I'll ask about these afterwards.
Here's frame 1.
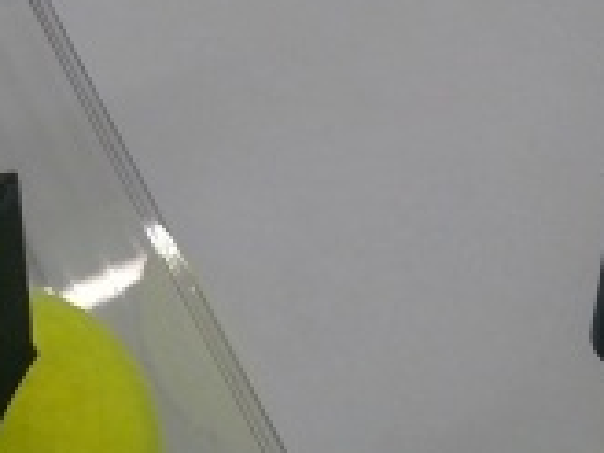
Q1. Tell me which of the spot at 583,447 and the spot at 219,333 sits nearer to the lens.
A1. the spot at 219,333

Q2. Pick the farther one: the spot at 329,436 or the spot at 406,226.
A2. the spot at 406,226

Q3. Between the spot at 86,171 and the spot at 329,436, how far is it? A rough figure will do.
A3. 10 cm

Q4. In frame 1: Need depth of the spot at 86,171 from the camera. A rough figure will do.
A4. 23 cm

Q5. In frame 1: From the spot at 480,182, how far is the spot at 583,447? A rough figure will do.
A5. 9 cm

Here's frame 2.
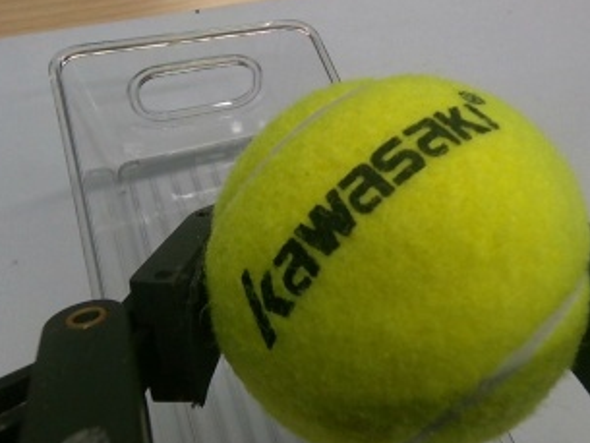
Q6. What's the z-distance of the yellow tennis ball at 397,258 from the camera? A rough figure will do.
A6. 5 cm

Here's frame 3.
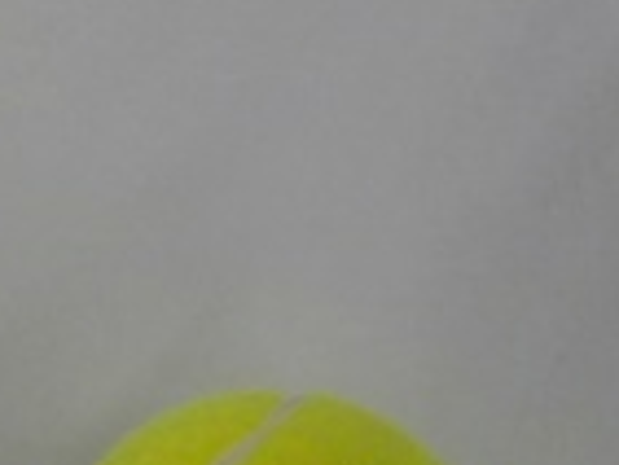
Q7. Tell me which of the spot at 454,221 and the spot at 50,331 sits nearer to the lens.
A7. the spot at 50,331

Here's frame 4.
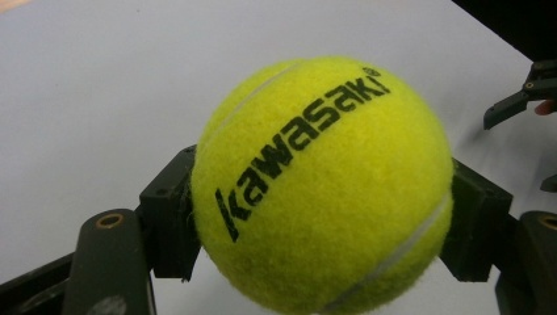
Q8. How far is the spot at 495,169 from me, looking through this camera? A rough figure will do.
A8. 30 cm

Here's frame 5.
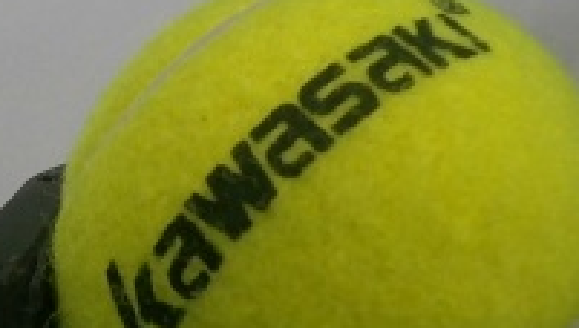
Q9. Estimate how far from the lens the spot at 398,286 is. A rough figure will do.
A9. 5 cm

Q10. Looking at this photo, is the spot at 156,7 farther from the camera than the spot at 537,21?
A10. no

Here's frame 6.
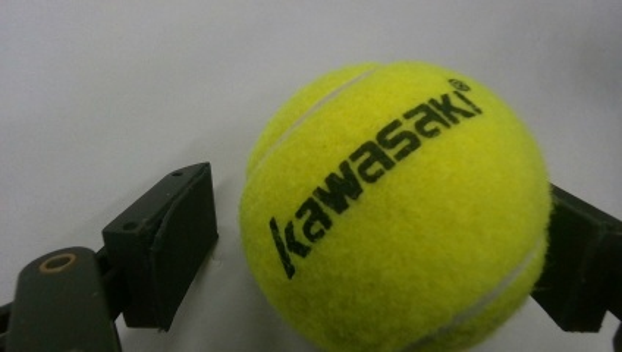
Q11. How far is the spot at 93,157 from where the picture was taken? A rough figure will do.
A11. 10 cm

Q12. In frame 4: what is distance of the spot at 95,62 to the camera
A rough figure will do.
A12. 23 cm

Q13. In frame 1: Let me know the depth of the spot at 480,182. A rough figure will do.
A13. 29 cm

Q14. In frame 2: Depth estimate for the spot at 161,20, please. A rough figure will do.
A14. 28 cm

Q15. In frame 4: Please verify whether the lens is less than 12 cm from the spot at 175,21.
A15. no

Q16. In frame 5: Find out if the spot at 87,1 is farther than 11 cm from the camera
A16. yes

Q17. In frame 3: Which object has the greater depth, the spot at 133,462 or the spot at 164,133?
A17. the spot at 164,133

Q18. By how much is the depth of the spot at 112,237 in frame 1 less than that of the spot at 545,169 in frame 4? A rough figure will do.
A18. 10 cm

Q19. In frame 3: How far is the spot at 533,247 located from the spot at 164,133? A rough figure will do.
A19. 9 cm

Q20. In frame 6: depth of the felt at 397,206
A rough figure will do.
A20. 4 cm

